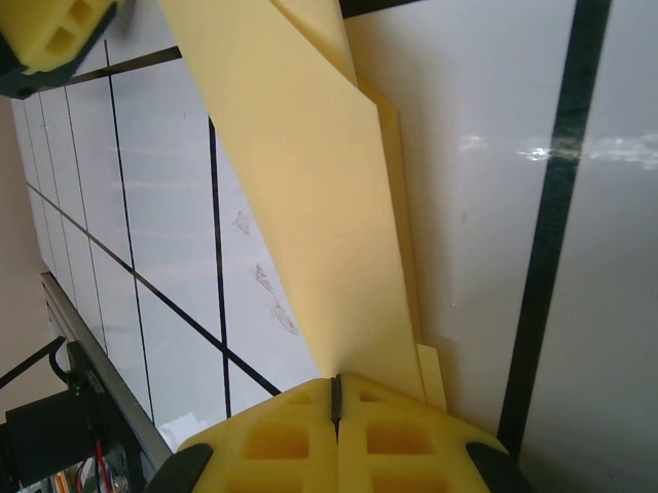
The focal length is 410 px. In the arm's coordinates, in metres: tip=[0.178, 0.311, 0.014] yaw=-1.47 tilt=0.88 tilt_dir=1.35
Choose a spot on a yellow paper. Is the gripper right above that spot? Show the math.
Yellow paper: pixel (300, 133)
Where the gripper would land: (353, 392)
Error right in the picture ≈ -0.006 m
Error up in the picture ≈ 0.060 m
Picture right, in the arm's axes = (cos(yaw), sin(yaw)) = (cos(-1.47), sin(-1.47)) = (0.101, -0.995)
Picture up, in the arm's axes = (-sin(yaw), cos(yaw)) = (0.995, 0.101)
Move = error right · picture right + error up · picture up = -0.006 · (0.101, -0.995) + 0.060 · (0.995, 0.101) = (0.059, 0.012) m
New position = tip + move = (0.178, 0.311) + (0.059, 0.012) = (0.237, 0.323) m
Length of the move = √(0.059² + 0.012²) = 0.060 m
Lined up (within 0.02 m)? 0.060 ≥ 0.02, so no
